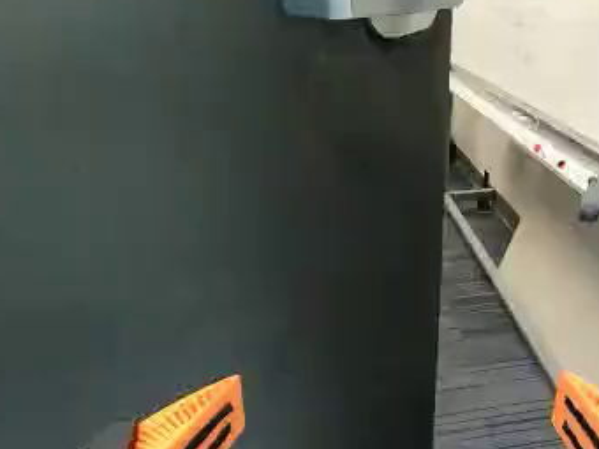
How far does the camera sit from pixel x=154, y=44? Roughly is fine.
I'd say 335 millimetres.
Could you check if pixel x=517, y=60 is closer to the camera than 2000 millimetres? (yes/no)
yes
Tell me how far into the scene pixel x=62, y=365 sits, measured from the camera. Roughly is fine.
I'd say 377 millimetres.
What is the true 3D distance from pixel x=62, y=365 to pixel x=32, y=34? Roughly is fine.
About 243 millimetres.
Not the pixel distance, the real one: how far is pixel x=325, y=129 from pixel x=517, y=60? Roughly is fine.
roughly 995 millimetres
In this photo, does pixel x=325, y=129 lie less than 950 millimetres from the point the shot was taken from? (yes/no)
yes
